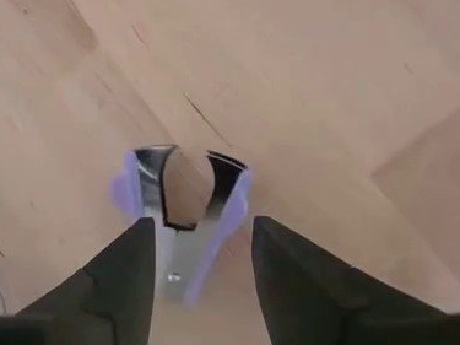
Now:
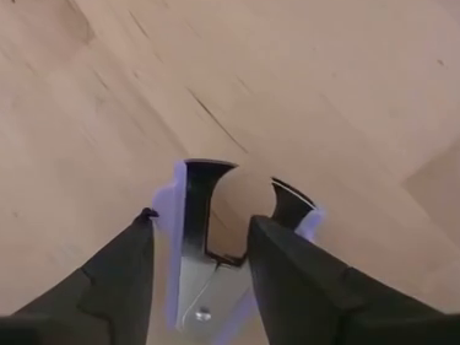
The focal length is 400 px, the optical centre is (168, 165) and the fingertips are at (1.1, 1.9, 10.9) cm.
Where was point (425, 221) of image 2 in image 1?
[389, 208]
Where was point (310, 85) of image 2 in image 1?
[288, 87]
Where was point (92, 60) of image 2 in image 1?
[97, 67]
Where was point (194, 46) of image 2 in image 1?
[185, 52]
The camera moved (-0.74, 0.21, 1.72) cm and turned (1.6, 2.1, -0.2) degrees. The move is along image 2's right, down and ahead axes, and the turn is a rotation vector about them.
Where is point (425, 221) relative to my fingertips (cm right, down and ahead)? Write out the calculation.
Match in image 1: (389, 208)
Lens distortion: small
Without the rotation = (389, 208) rotated by (-1.6, -2.1, 0.2) degrees = (371, 219)
Parallax in x = 371 - 425 = -54 px
Pixels from centre = 371 - 168 = 203 px
Depth = (focal length · move right - pixels from centre · move ahead) / parallax = (400 · (-0.74) - 203 · 1.72) / (-54) = (-296 - 349.16) / (-54) = -645.16 / (-54) = 11.9 cm
Right of the camera = (x - centre x) · depth / focal length = (425 - 168) · 11.9 / 400 = 7.6 cm
Down from the camera = (y - centre y) · depth / focal length = (221 - 165) · 11.9 / 400 = 1.7 cm
Offset = (right, down, depth) - fingertips = (7.6, 1.7, 11.9) - (1.1, 1.9, 10.9) = (6.5, -0.2, 1.0) cm
Would closing now pinch that exact spot? no
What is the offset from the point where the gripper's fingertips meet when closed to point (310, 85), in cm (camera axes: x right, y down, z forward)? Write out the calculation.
Match in image 1: (288, 87)
Lens distortion: small
Without the rotation = (288, 87) rotated by (-1.6, -2.1, 0.2) degrees = (272, 100)
Parallax in x = 272 - 310 = -38 px
Pixels from centre = 272 - 168 = 104 px
Depth = (focal length · move right - pixels from centre · move ahead) / parallax = (400 · (-0.74) - 104 · 1.72) / (-38) = (-296 - 178.88) / (-38) = -474.88 / (-38) = 12.5 cm
Right of the camera = (x - centre x) · depth / focal length = (310 - 168) · 12.5 / 400 = 4.4 cm
Down from the camera = (y - centre y) · depth / focal length = (85 - 165) · 12.5 / 400 = -2.5 cm
Offset = (right, down, depth) - fingertips = (4.4, -2.5, 12.5) - (1.1, 1.9, 10.9) = (3.3, -4.4, 1.6) cm
Would closing now pinch that exact spot? no
